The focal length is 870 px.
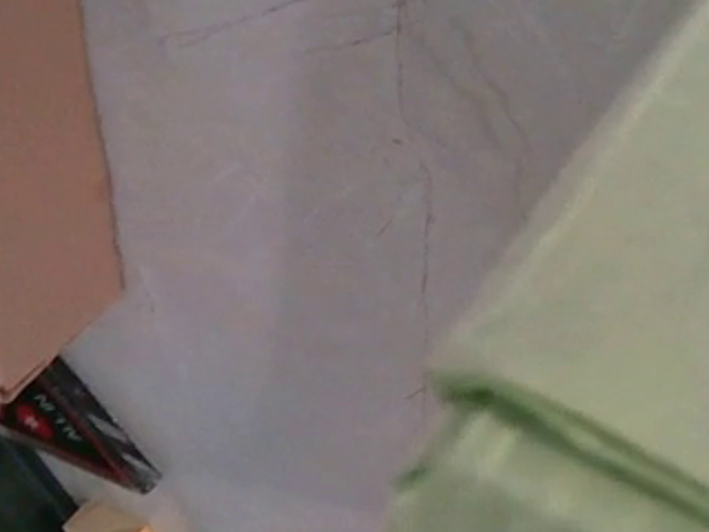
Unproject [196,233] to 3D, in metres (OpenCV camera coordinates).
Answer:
(-0.036, -0.007, 0.211)

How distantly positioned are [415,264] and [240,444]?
0.11 meters

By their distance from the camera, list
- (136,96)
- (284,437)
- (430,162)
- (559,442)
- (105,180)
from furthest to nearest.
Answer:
1. (284,437)
2. (105,180)
3. (136,96)
4. (430,162)
5. (559,442)

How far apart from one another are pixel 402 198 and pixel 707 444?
13.3 centimetres

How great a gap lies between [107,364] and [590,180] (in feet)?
0.78

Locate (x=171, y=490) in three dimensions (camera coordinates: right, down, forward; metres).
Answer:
(-0.062, 0.078, 0.304)

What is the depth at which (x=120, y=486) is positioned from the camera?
0.32 metres

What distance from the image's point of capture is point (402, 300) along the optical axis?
0.617ft

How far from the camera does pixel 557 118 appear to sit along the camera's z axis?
143 millimetres

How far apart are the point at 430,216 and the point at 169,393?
0.409ft

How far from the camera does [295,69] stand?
0.17 metres

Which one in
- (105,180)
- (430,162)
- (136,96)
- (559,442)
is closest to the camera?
(559,442)

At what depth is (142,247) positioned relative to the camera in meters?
0.22

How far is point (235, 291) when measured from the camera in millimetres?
216

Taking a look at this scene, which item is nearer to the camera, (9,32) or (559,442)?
(559,442)

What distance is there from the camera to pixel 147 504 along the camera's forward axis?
320 mm

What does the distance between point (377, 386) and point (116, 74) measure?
0.09 metres

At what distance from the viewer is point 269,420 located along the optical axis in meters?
0.24

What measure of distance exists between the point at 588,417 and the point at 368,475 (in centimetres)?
20.1

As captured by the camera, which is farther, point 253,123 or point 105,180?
point 105,180

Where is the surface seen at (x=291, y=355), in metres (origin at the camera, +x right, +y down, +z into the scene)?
(-0.015, 0.023, 0.221)

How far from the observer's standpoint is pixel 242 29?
168 mm

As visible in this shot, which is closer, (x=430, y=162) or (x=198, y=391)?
(x=430, y=162)
